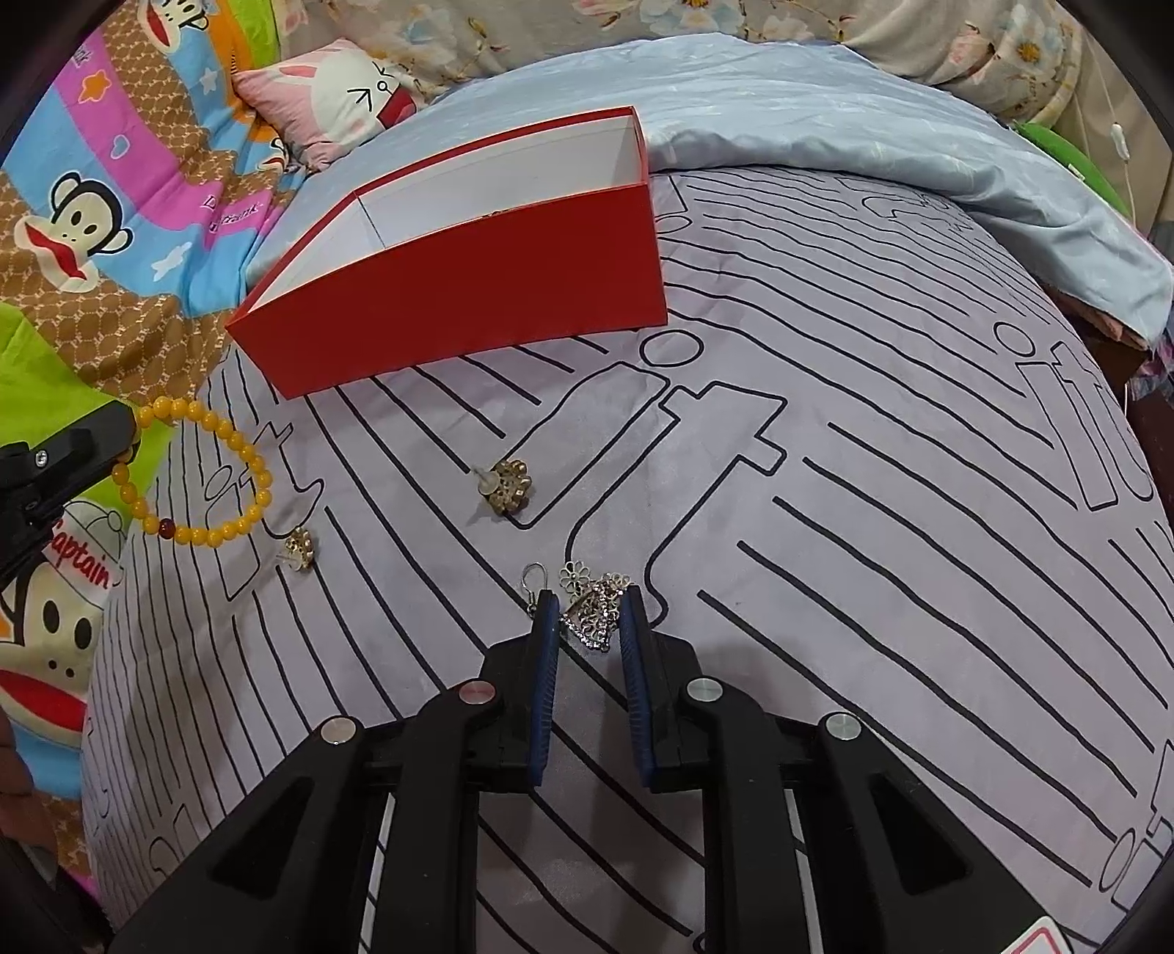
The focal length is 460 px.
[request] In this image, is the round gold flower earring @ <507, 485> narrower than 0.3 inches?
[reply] No
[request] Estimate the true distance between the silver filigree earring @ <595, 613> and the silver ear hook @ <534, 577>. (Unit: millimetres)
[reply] ~23 millimetres
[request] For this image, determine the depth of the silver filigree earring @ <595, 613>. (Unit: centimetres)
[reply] ~12.9 centimetres
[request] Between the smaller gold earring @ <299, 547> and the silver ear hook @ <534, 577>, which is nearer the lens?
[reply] The silver ear hook
